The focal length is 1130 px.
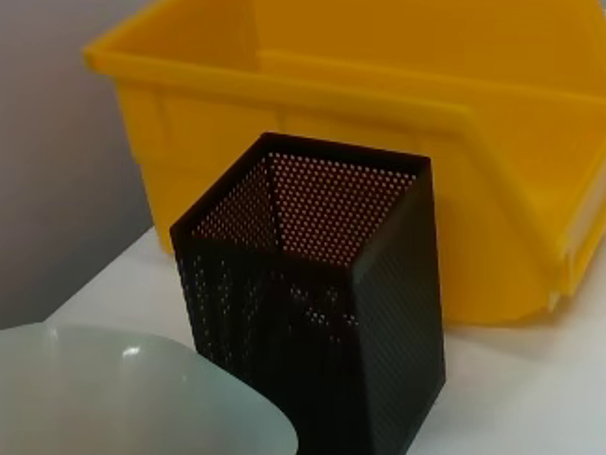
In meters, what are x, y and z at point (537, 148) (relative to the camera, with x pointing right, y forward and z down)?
(0.117, 0.557, -0.039)

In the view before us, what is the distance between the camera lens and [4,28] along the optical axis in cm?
55.8

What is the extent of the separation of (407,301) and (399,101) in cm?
7.6

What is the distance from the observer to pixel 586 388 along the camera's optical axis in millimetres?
459

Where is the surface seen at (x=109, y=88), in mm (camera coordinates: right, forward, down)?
(-108, 637, -78)

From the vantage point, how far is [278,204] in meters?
0.455

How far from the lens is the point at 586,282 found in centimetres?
51.5

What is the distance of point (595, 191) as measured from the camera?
482 mm

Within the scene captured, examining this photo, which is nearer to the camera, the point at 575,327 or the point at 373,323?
the point at 373,323

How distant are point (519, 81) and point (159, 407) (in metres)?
0.245

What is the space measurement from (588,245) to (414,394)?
0.106 metres

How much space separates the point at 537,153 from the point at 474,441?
0.175 metres

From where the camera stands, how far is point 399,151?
0.447 meters

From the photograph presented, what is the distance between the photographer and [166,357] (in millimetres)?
424

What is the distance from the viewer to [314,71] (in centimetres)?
59.7

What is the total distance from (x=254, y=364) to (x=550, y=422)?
12.4 cm

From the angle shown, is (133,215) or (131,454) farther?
(133,215)

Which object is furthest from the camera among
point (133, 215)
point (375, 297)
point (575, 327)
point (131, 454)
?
point (133, 215)

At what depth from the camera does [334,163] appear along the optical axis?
1.417 feet

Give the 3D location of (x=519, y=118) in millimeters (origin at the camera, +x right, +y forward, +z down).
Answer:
(107, 555, -54)

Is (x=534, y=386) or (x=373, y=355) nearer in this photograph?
(x=373, y=355)

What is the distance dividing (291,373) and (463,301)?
11.1cm

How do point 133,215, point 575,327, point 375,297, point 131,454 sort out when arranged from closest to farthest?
1. point 375,297
2. point 131,454
3. point 575,327
4. point 133,215
